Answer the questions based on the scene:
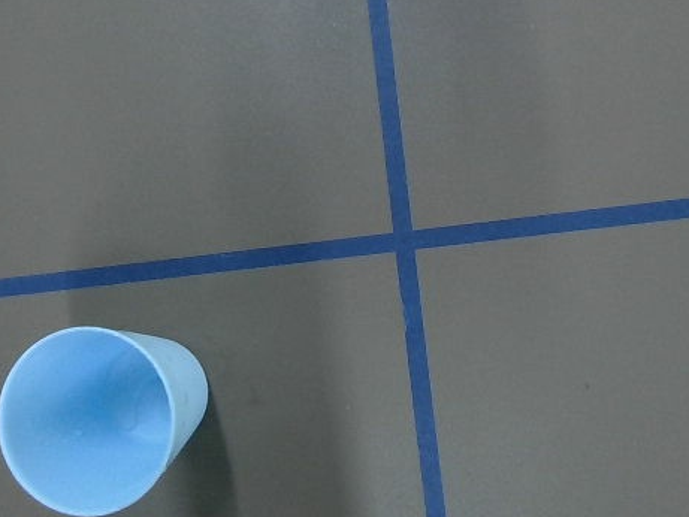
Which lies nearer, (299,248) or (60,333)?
(60,333)

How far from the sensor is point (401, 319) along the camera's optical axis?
358mm

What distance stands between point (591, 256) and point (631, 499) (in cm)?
12.4

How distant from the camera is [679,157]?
347mm

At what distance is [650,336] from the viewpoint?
1.140 feet

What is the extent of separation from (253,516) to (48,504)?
0.113 meters

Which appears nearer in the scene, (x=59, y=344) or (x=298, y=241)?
(x=59, y=344)

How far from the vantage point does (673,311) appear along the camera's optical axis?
34.7cm

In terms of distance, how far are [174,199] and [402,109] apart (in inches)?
5.12

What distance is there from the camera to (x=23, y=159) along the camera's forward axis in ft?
1.230

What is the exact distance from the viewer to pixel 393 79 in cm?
35.9

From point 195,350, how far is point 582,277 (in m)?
0.205

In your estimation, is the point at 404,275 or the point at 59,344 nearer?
the point at 59,344

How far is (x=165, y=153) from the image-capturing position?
369 millimetres

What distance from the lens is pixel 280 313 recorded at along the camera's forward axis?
363 millimetres

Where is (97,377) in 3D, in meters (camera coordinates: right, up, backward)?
(-0.126, -0.061, -0.353)

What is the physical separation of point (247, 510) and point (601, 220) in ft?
0.777

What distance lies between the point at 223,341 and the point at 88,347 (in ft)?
0.228

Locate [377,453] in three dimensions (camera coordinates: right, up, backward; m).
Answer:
(0.017, -0.101, -0.358)

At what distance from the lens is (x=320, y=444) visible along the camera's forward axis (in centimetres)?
36.0

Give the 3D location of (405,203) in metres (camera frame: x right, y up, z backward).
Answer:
(0.032, 0.028, -0.358)
